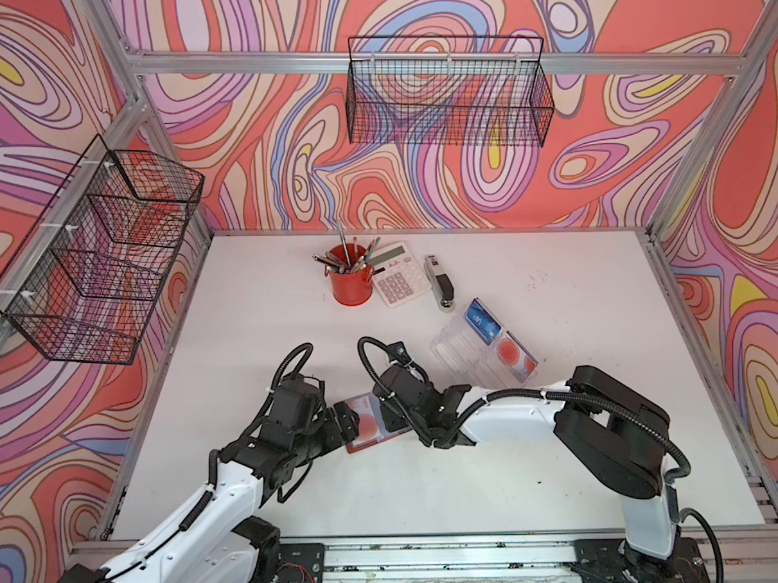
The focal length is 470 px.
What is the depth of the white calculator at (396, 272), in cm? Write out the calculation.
Real size: about 16.0 cm
Edge pixels: (381, 244), (410, 301)
Size in the image = sqrt((410 - 381)^2 + (301 - 244)^2) = 64 px
Depth = focal length * real size / size in the image = 470 * 16.0 / 64 = 117.5 cm
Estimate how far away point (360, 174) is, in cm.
115.1
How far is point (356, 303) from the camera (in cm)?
110.0
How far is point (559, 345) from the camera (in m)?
1.034
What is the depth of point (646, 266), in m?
1.181
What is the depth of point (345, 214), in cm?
124.4
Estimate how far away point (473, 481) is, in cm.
83.8
